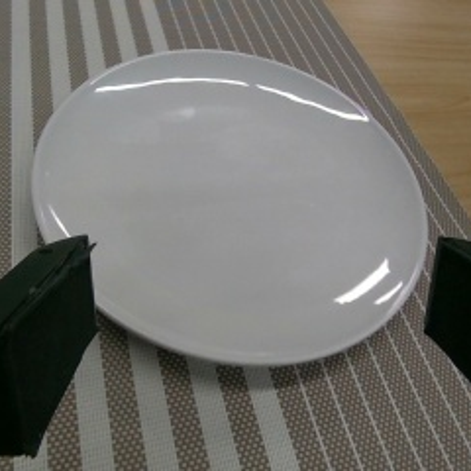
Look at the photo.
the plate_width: 19.2 cm
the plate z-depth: 23.5 cm
